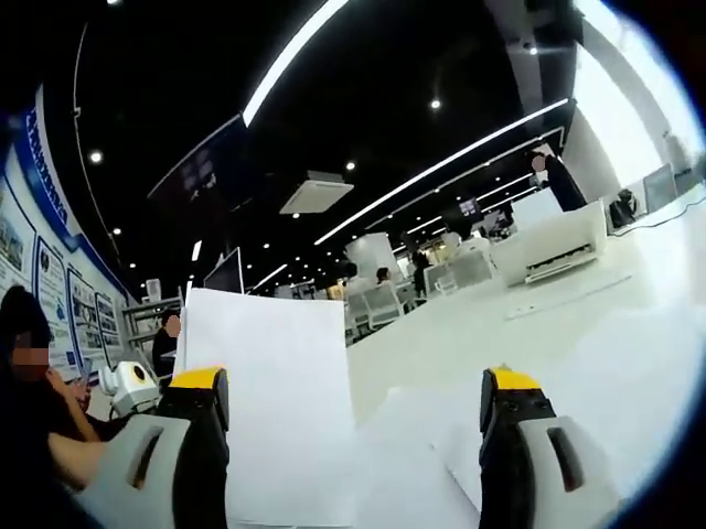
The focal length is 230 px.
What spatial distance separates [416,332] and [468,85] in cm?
332.6

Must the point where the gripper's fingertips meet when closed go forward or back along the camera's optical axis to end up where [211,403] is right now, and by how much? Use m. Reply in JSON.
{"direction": "back", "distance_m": 0.061}

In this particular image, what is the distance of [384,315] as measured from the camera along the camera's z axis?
3030 millimetres

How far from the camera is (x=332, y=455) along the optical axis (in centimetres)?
17.2

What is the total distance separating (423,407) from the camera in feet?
0.721

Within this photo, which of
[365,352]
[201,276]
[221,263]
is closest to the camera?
[365,352]

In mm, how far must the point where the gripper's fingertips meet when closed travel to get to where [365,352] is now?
463

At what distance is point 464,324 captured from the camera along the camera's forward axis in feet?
1.551

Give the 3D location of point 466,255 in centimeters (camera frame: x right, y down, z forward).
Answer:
(114.7, -12.5, 217.5)

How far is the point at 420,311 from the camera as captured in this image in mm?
876

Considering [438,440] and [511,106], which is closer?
[438,440]

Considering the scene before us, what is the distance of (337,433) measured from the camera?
0.667 feet

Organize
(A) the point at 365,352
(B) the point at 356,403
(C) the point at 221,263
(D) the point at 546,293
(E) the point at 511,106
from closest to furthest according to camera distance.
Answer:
(B) the point at 356,403
(D) the point at 546,293
(A) the point at 365,352
(C) the point at 221,263
(E) the point at 511,106

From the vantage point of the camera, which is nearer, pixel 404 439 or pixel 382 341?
pixel 404 439

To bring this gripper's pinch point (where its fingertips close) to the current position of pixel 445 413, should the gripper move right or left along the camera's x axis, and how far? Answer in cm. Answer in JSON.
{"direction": "right", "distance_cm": 8.2}

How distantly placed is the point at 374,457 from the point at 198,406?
0.168 metres

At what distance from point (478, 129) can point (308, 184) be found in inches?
123.13

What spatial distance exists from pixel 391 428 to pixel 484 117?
171.12 inches

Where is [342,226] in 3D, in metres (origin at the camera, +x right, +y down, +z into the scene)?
(-0.238, -0.888, 4.994)

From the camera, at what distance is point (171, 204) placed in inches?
27.25

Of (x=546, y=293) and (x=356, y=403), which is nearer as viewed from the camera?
(x=356, y=403)

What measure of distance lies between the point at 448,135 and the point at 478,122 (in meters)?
0.622

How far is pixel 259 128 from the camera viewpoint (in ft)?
6.999

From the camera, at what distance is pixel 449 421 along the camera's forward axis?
172 mm

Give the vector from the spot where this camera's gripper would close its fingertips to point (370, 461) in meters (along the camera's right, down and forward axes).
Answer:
(0.003, 0.115, 0.023)

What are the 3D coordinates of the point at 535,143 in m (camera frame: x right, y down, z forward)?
(4.275, -2.906, 3.605)

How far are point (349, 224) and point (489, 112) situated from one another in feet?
12.091
